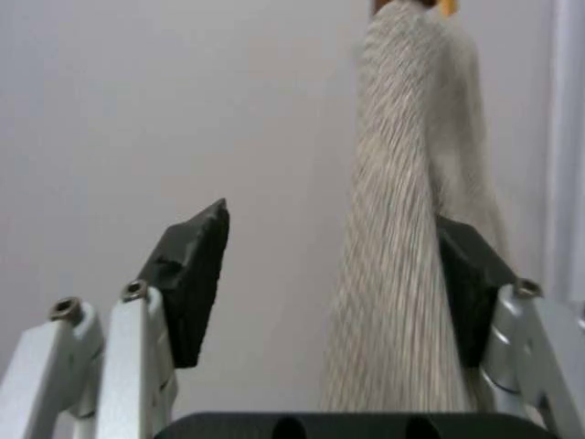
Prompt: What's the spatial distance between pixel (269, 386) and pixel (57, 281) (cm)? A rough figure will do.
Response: About 38 cm.

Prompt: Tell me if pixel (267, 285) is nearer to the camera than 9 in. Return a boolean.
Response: False

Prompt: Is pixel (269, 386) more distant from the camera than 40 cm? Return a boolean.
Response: True

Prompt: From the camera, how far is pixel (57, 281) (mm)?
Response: About 489 mm.

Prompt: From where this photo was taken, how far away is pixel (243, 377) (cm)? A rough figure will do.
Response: About 53 cm.

